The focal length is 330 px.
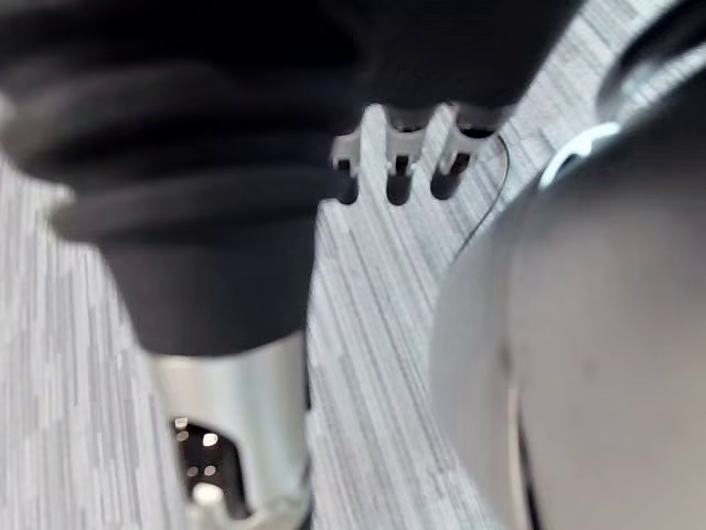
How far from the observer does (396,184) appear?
7.25 inches

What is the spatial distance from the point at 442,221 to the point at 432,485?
0.467m

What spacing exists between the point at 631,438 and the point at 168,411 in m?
0.124

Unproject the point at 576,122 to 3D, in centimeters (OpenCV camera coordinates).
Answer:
(40.2, -27.2, 57.2)

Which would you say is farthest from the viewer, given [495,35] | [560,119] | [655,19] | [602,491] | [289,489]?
[560,119]

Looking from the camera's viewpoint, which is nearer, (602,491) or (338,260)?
(602,491)

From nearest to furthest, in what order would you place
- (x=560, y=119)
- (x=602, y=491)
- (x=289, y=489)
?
1. (x=289, y=489)
2. (x=602, y=491)
3. (x=560, y=119)

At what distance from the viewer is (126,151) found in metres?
0.046

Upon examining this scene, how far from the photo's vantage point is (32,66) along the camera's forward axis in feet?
0.133

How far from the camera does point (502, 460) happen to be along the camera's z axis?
148mm

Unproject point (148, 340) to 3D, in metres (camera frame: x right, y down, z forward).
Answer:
(-0.036, 0.011, 0.061)

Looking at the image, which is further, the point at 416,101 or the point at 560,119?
the point at 560,119

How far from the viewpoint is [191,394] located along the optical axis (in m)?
0.062

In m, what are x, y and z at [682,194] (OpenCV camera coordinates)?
(0.100, -0.025, 0.096)

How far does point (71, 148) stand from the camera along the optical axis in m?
0.045

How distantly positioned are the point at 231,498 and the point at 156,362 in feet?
0.184

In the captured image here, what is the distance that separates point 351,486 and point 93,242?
2.262 ft

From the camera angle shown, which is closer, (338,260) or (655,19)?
(655,19)

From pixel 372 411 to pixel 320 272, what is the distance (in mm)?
321

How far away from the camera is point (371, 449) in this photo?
613 mm

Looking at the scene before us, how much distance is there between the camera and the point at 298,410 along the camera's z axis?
0.239 feet

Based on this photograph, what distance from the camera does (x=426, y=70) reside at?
0.193 ft

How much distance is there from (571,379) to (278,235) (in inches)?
4.31
